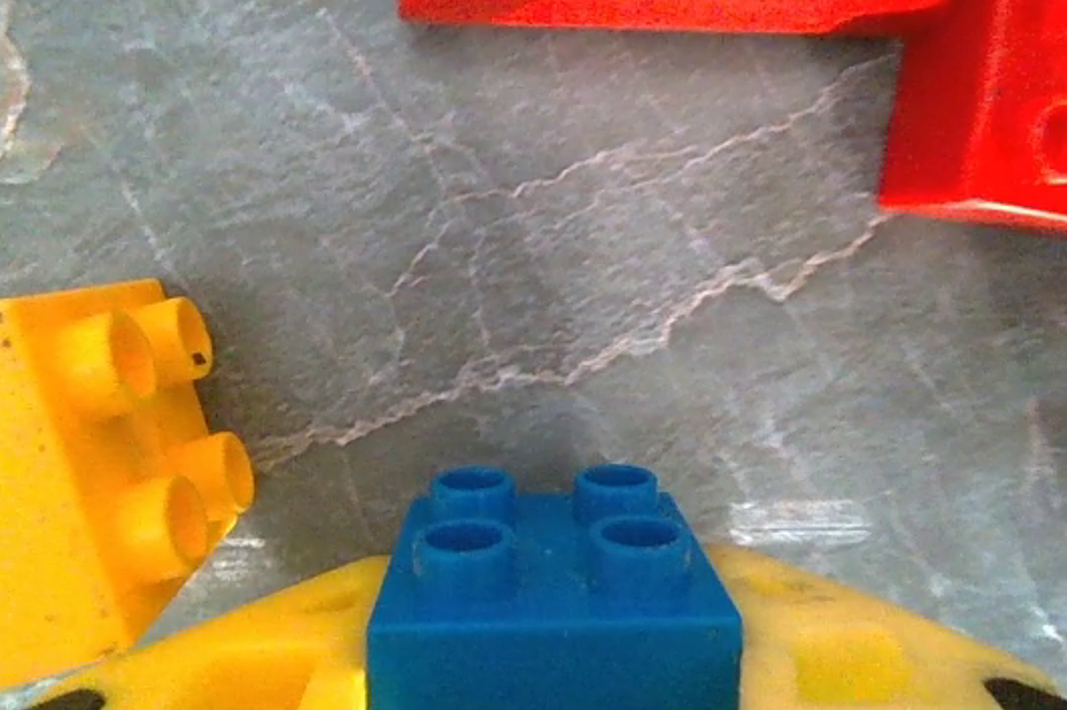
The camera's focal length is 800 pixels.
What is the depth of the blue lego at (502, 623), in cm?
6.5
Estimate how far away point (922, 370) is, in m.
0.105
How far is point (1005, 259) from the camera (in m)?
0.105
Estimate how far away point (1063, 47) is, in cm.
8.2
